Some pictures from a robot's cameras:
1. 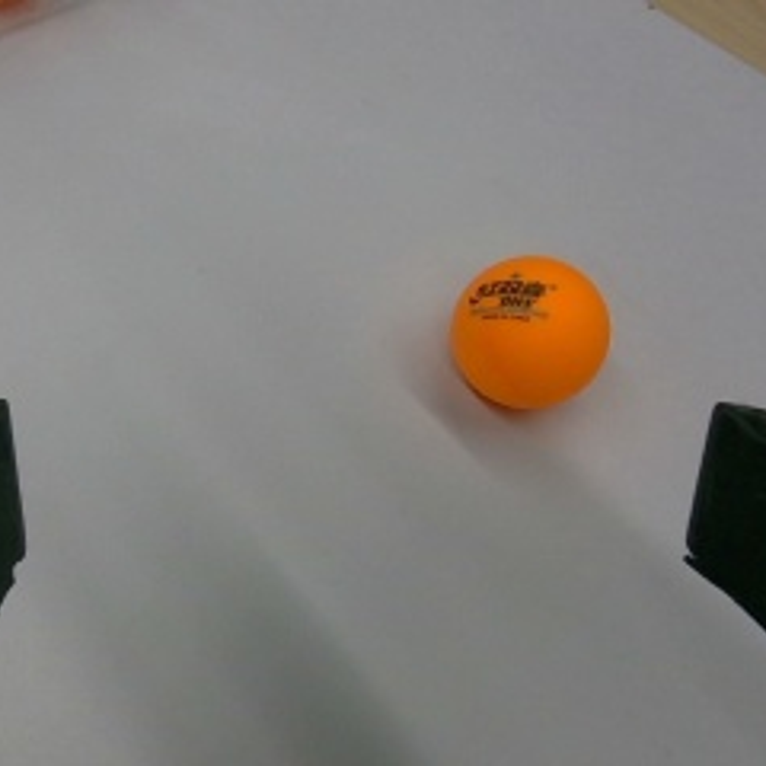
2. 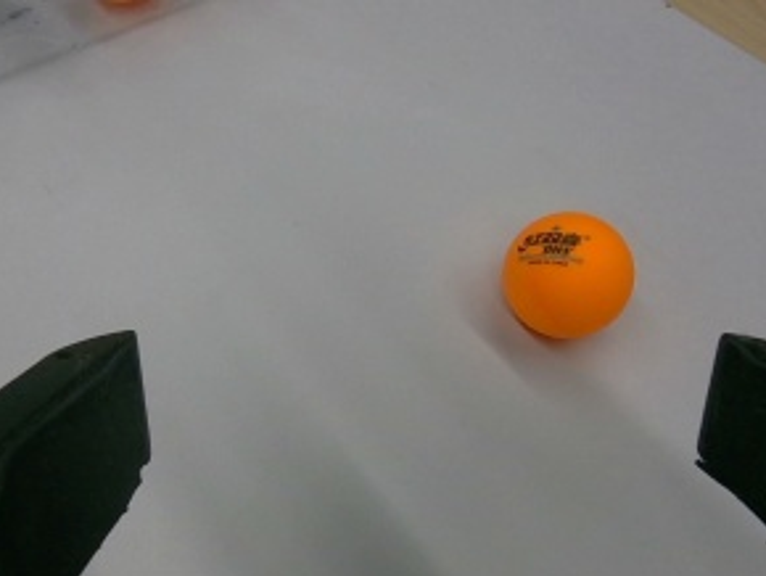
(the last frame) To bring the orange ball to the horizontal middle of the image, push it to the left.
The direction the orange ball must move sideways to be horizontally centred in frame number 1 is left.
